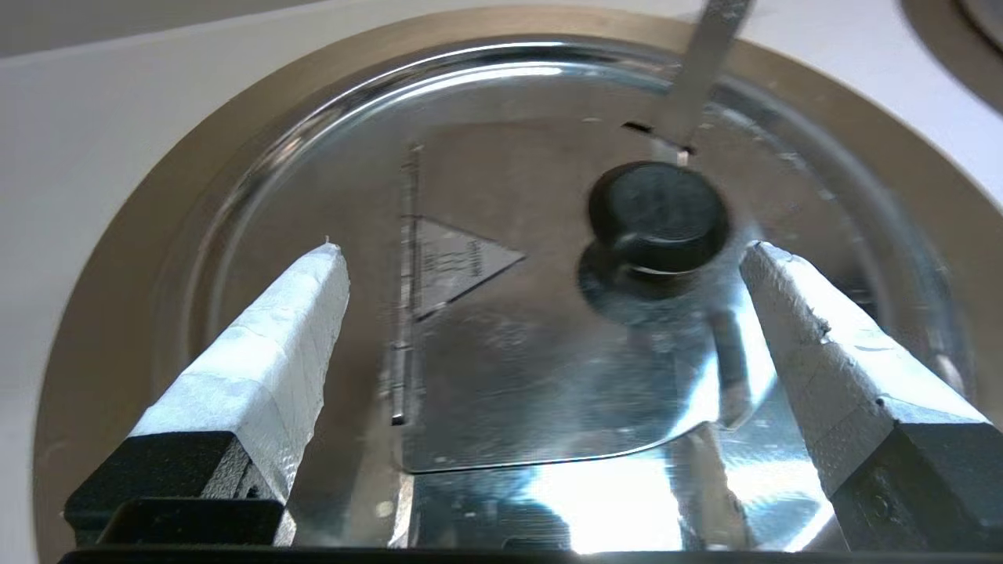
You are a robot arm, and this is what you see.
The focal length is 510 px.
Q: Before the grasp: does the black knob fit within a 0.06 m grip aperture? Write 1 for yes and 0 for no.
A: 1
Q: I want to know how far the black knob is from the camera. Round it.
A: ~0.15 m
